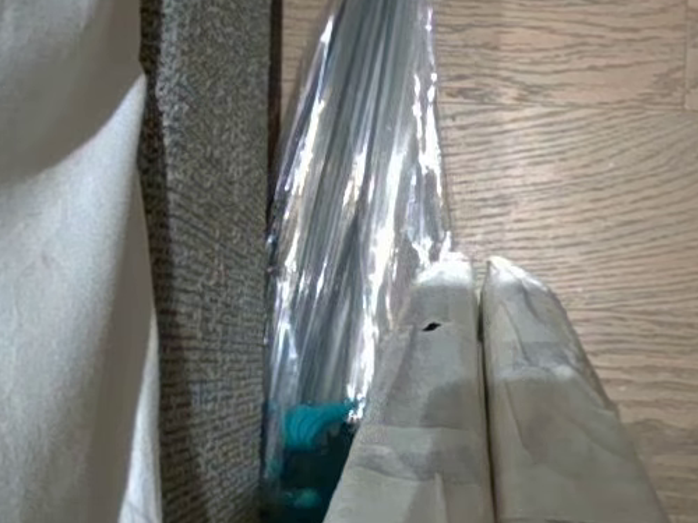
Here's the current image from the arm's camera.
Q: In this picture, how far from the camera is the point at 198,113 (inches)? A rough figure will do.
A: 13 in
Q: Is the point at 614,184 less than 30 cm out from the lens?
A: no
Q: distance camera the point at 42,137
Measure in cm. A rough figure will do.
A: 20 cm
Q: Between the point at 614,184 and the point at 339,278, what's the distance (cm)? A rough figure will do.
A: 20 cm
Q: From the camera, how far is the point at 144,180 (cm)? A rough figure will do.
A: 29 cm
